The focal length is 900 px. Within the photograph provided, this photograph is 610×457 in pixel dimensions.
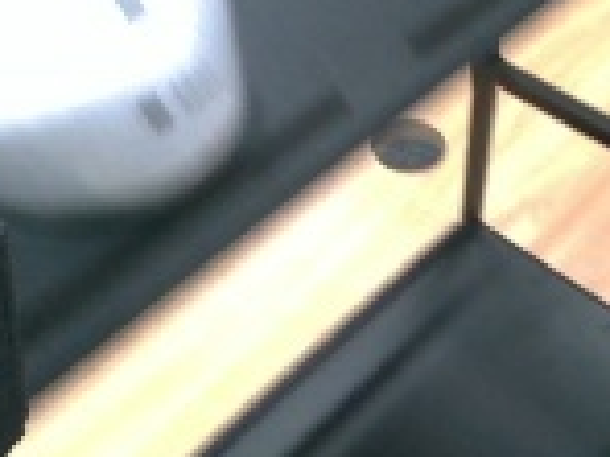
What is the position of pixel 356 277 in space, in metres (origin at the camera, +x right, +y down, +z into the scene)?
(0.031, 0.029, 0.528)

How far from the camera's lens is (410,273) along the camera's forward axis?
521mm

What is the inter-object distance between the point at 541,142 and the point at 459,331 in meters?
0.165

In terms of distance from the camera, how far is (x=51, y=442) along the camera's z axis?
1.542 ft

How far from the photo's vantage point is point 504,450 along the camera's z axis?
1.459ft

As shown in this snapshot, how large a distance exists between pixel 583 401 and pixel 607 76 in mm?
255

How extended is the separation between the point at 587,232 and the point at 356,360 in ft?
0.542

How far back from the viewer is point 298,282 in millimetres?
527

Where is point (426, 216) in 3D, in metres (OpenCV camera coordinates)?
(0.076, -0.008, 0.554)

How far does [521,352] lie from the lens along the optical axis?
1.576 feet

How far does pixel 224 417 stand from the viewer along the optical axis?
0.472 m

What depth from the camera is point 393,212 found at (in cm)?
56.0

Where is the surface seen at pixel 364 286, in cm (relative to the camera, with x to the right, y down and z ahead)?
(3.5, 3.3, 52.3)

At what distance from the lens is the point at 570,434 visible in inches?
17.67

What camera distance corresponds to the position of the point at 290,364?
1.609ft
